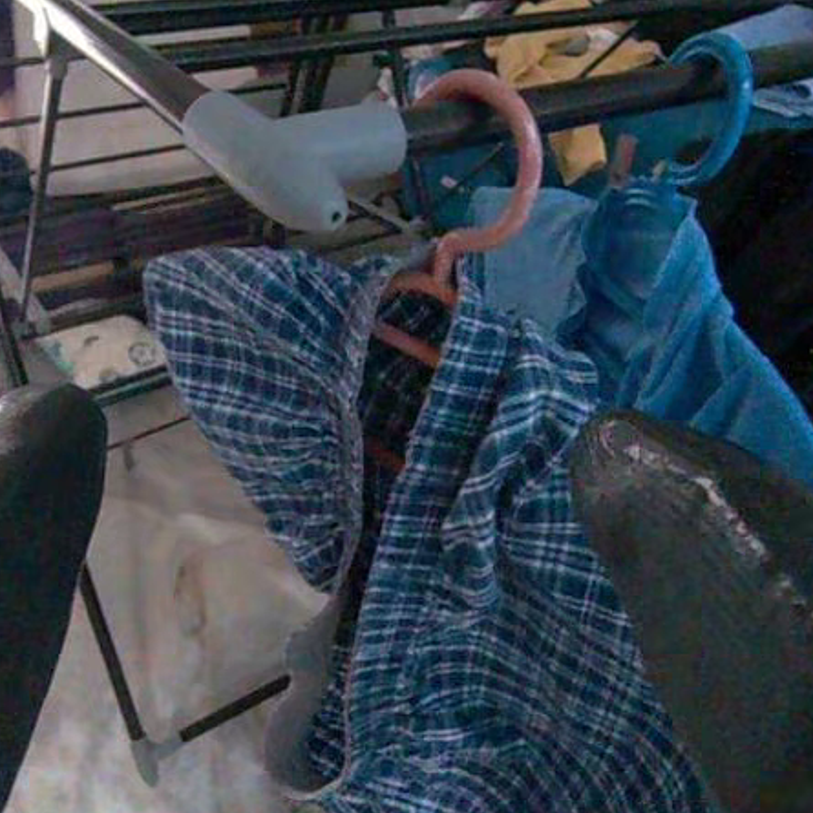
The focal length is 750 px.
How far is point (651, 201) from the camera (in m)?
0.371
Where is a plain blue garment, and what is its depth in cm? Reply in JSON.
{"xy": [614, 276], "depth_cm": 39.6}
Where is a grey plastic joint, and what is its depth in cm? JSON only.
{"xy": [295, 163], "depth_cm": 20.6}
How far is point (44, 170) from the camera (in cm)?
50.5
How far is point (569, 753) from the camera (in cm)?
35.4
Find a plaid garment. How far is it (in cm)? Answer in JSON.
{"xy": [468, 691], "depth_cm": 36.7}
